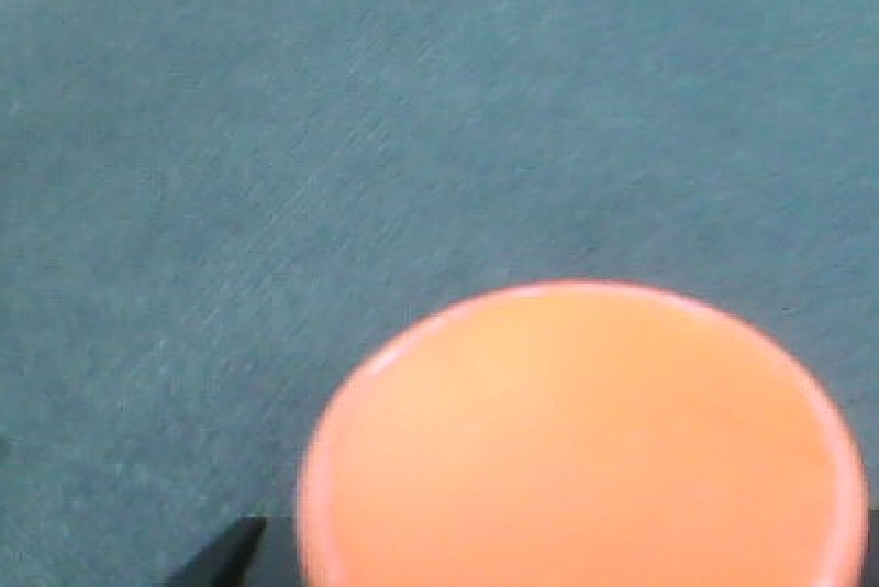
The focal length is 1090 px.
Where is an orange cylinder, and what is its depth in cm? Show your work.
Pixel: (581, 508)
Edges: (304, 566), (860, 566)
Apparent size = 860 - 304 = 556 px
True size ≈ 4.1 cm
Depth = focal length · true size / apparent size = 1090 · 4.1 / 556 = 8.0 cm
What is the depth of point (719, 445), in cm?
8.8
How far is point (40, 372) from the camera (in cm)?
25.8
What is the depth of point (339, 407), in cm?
9.3
